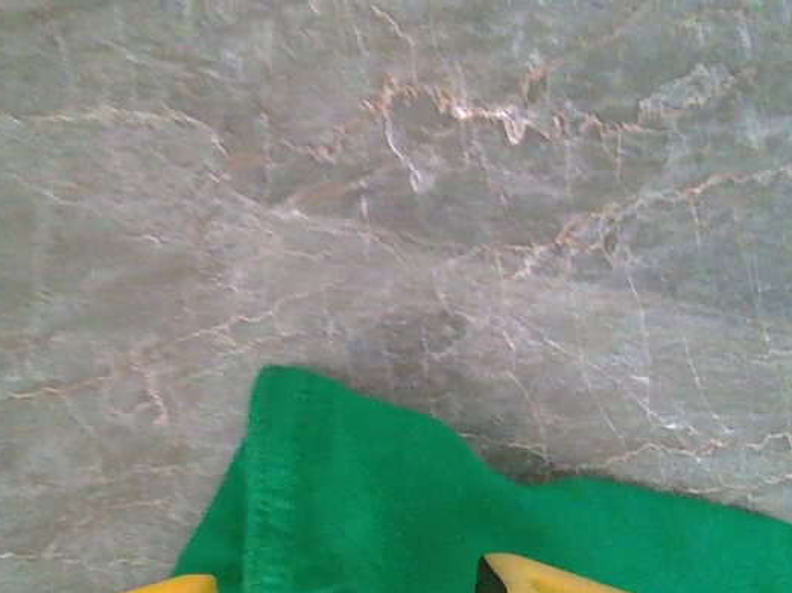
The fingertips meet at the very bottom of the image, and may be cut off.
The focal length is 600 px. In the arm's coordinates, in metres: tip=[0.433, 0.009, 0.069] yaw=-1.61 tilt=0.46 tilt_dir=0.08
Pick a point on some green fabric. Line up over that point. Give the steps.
Green fabric: at (347, 531)
Going straight down, the gripper lands at: (358, 522)
Offset right in the picture ≈ -0.002 m
Offset up in the picture ≈ -0.002 m
Picture right, in the arm's axes = (cos(yaw), sin(yaw)) = (cos(-1.61), sin(-1.61)) = (-0.039, -0.999)
Picture up, in the arm's axes = (-sin(yaw), cos(yaw)) = (0.999, -0.039)
Move = offset right · picture right + offset up · picture up = -0.002 · (-0.039, -0.999) + (-0.002) · (0.999, -0.039) = (-0.002, 0.002) m
Target = tip + move = (0.433, 0.009) + (-0.002, 0.002) = (0.431, 0.011) m
Distance to move = √((-0.002)² + 0.002²) = 0.003 m
Lined up before the move (within 0.02 m)? 0.003 < 0.02, so yes
